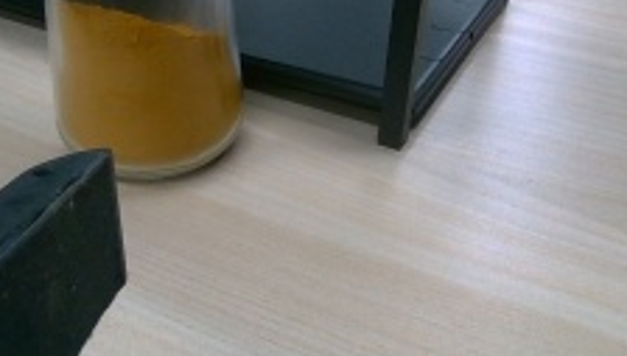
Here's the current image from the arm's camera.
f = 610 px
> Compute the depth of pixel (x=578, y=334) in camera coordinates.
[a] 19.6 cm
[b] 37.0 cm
a
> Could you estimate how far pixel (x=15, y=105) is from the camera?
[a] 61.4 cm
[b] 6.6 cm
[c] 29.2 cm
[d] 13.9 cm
c
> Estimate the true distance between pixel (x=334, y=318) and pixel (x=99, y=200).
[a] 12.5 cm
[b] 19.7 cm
a
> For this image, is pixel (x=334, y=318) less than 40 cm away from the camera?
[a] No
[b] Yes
b
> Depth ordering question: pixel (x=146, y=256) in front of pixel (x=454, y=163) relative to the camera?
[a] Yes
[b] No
a
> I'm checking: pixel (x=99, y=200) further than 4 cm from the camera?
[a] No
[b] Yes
b
